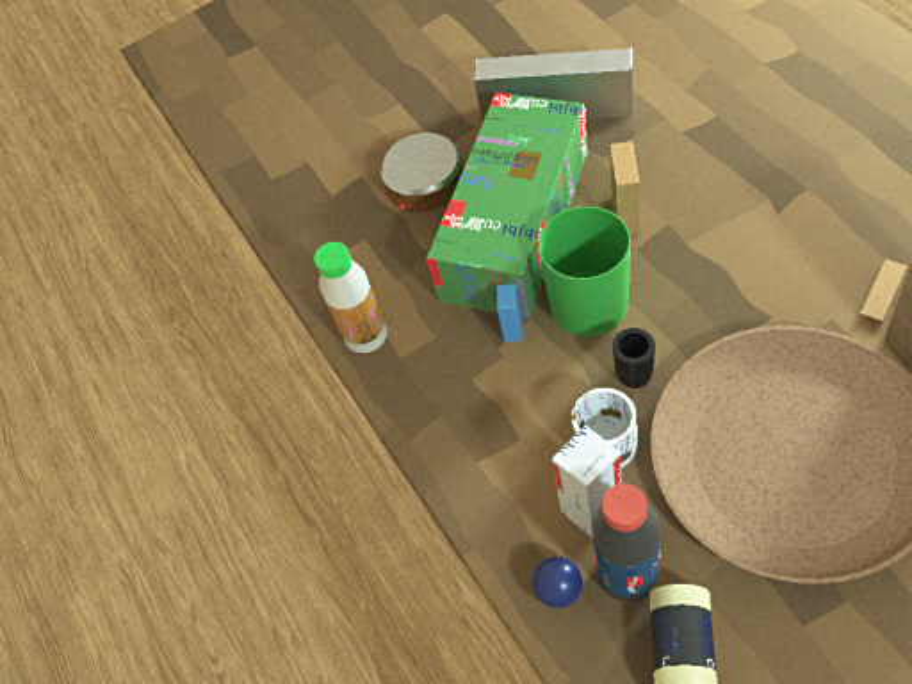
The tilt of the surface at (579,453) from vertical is 90 degrees.
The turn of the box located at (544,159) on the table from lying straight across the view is 71 degrees.
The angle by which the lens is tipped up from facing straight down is 34 degrees.
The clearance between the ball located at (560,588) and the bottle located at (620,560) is 0.013 meters.
